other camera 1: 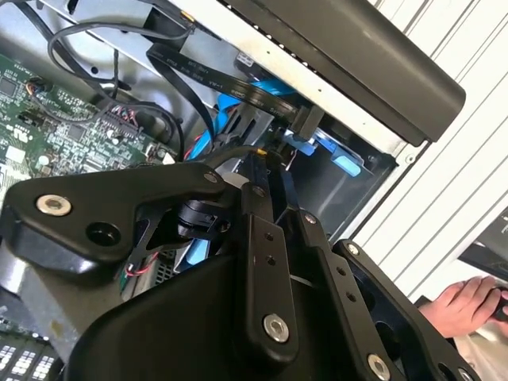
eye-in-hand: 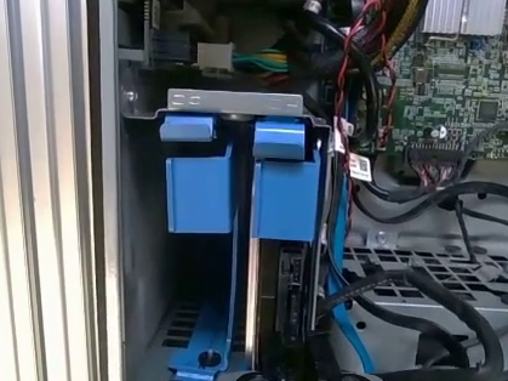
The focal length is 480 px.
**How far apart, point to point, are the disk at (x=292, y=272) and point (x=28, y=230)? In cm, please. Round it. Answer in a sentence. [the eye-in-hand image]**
distance from the disk at (x=292, y=272) to point (x=28, y=230) is roughly 24 cm

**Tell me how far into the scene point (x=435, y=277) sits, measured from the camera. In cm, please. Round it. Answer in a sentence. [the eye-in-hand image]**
Looking through the camera, point (x=435, y=277) is about 26 cm away.

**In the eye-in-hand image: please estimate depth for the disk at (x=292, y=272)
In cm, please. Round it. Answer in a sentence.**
The camera is separated from the disk at (x=292, y=272) by 17 cm.

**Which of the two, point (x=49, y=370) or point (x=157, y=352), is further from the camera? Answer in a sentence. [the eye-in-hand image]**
Of point (x=49, y=370) and point (x=157, y=352), the one with the larger depth is point (x=49, y=370).

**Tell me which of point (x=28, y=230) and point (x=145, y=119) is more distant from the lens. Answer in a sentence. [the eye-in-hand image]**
Of point (x=28, y=230) and point (x=145, y=119), the more distant from the viewpoint is point (x=28, y=230).

